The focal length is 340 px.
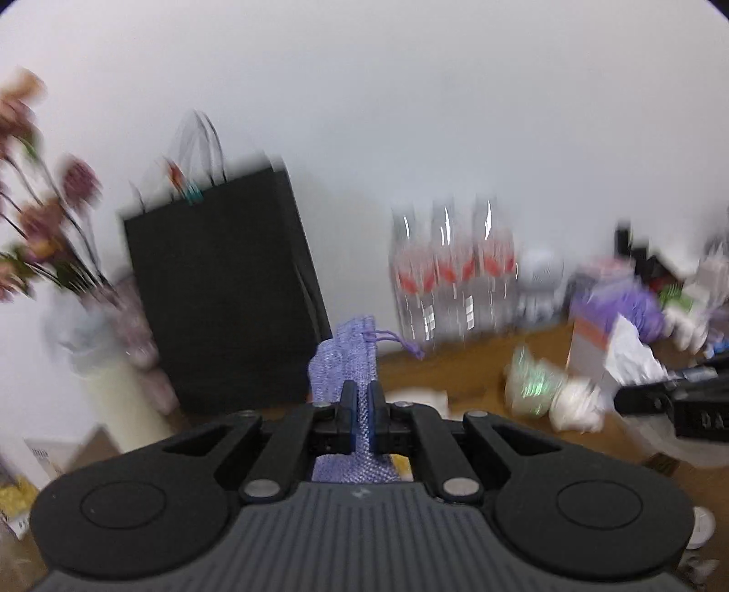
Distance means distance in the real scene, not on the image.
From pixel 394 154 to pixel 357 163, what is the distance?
0.186 ft

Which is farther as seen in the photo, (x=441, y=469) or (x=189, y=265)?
(x=189, y=265)

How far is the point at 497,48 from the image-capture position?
0.41 meters

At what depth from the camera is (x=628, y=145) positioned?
0.46 metres

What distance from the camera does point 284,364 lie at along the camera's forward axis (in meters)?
0.44

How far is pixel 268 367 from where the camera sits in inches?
17.51

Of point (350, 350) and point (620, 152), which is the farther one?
point (620, 152)

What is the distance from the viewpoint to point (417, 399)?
0.35 metres

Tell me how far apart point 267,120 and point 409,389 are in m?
0.43

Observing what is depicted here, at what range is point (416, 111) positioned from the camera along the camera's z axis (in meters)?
0.45

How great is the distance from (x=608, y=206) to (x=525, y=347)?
0.38 meters

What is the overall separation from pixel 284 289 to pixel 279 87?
0.31 meters

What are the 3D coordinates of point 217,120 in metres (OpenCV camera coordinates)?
(-0.227, -0.288, 0.439)

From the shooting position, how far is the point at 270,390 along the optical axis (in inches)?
17.94

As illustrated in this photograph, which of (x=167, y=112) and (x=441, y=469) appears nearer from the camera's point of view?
(x=441, y=469)

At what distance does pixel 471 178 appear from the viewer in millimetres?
483

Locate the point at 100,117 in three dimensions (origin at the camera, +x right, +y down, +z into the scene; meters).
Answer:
(-0.481, -0.343, 0.410)
